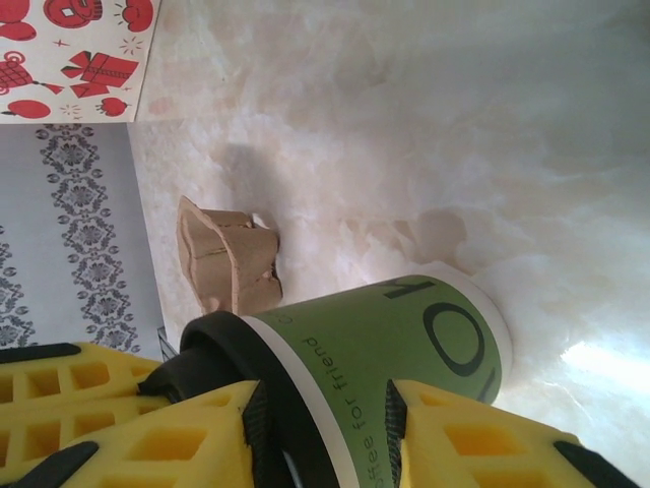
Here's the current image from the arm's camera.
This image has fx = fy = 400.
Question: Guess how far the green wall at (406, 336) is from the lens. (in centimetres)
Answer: 12.7 cm.

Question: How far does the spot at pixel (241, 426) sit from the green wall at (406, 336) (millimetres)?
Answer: 68 mm.

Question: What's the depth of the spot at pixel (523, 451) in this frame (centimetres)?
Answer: 6.1 cm.

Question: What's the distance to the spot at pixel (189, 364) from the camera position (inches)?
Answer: 4.3 in.

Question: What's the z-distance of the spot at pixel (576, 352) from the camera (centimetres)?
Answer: 14.2 cm.

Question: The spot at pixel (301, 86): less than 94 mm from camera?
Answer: No.

